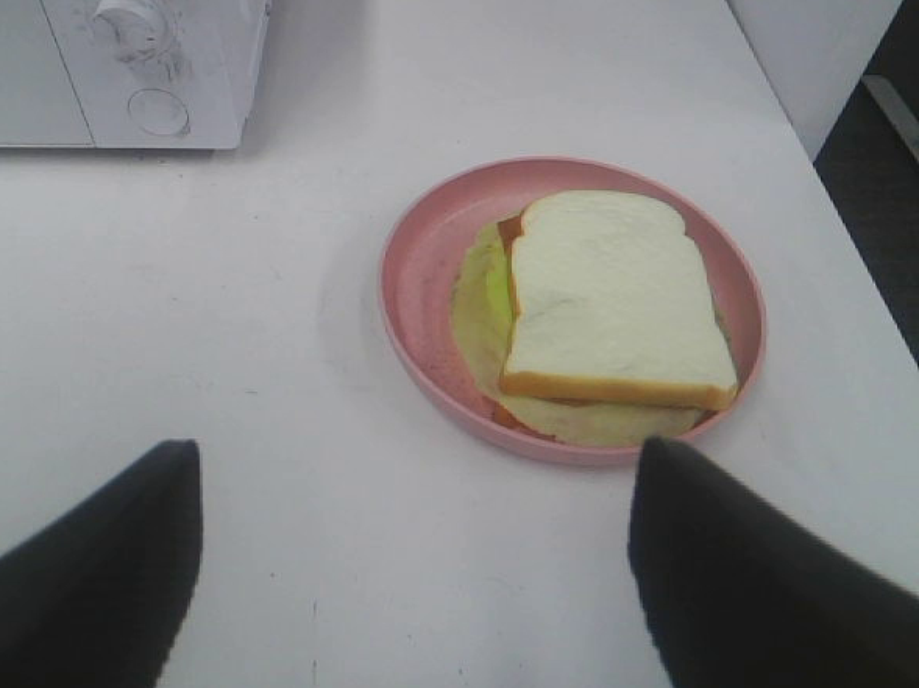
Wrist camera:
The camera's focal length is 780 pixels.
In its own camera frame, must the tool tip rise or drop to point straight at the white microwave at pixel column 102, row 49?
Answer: Up.
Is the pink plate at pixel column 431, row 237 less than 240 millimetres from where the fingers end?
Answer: Nope.
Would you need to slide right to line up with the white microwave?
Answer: Nope.
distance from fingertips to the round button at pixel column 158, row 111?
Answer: 427 millimetres.
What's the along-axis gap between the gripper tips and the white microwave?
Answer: 355 millimetres.
